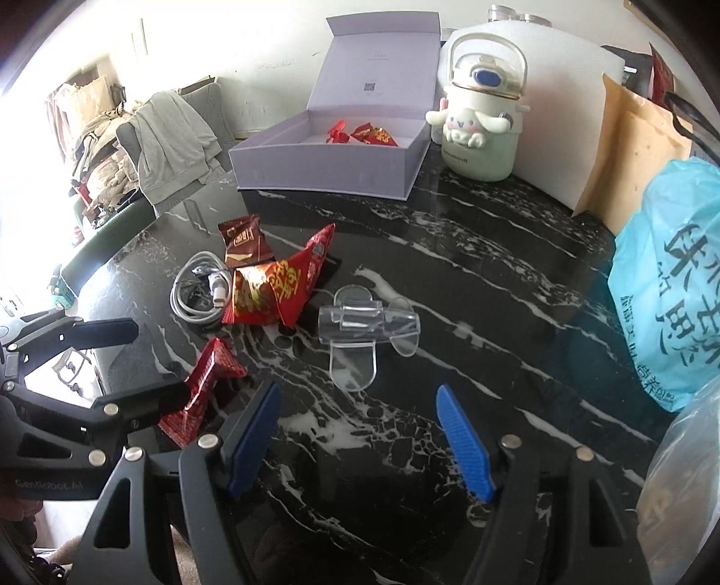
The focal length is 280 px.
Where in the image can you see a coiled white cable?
(198,295)

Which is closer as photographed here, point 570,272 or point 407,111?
point 570,272

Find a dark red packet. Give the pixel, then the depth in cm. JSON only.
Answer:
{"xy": [243, 241], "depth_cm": 22.5}

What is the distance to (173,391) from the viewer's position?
0.108 meters

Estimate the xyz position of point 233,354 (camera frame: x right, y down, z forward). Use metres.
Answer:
(-0.083, 0.028, 0.170)

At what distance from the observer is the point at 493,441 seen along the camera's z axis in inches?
2.89

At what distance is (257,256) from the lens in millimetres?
220

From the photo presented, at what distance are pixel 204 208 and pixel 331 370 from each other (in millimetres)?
290

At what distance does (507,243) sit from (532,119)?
20.6cm

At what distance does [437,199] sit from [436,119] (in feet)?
0.325

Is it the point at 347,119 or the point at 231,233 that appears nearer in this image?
the point at 231,233

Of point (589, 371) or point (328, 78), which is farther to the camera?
point (328, 78)

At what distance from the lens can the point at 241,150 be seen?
0.271 meters

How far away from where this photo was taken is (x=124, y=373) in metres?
0.162

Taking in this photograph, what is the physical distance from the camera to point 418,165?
12.00 inches

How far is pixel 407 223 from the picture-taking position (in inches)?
9.60

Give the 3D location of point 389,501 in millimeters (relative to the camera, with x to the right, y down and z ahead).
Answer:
(15, 93, 112)

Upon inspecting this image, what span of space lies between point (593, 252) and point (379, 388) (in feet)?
0.894

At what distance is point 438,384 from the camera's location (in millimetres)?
149

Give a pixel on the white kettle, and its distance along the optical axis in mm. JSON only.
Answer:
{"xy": [479, 128], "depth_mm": 223}

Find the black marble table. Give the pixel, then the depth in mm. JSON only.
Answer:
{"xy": [473, 279], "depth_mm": 196}

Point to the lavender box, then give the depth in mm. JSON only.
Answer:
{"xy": [331, 173], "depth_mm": 270}

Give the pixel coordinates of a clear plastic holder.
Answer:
[365, 326]
